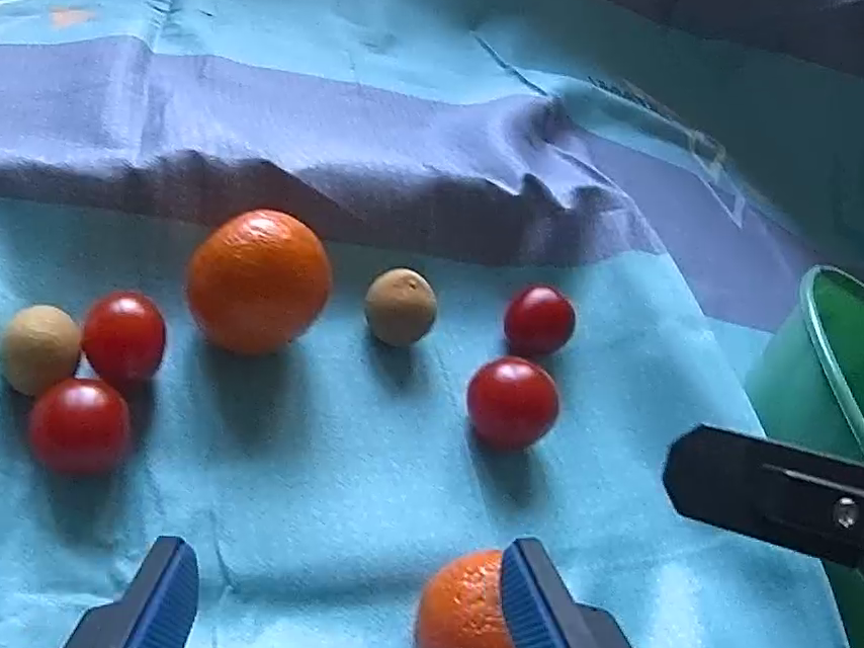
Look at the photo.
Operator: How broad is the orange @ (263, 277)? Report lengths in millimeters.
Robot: Approximately 44 mm.
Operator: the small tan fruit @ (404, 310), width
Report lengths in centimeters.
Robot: Approximately 2.5 cm.
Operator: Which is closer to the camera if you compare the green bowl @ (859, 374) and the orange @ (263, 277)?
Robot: The orange.
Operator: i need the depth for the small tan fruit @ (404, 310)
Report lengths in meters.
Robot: Approximately 0.212 m.
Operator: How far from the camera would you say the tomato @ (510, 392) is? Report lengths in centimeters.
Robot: Approximately 20.0 cm.
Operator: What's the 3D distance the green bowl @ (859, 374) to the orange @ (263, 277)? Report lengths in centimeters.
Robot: Approximately 34.9 cm.
